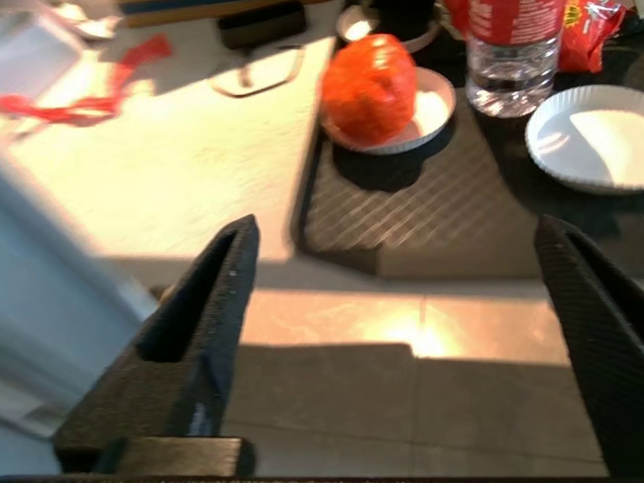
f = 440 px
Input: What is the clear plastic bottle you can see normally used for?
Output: It is normally used for holding a drink, such as water.
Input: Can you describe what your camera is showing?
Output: Your gripper's dark fingers are in front of a table edge, with a crumpled orange-red object on a white plate, a clear bottle, another white plate and a dark mat on the table, and a tiled floor below.
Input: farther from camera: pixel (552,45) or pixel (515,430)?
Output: pixel (515,430)
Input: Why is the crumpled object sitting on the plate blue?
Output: It isn't blue; the crumpled object on the plate is orange-red.
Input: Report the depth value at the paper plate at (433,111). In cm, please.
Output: 36.7 centimeters
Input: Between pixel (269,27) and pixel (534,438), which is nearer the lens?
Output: pixel (269,27)
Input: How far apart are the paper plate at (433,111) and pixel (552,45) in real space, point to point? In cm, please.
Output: 10.1 centimeters
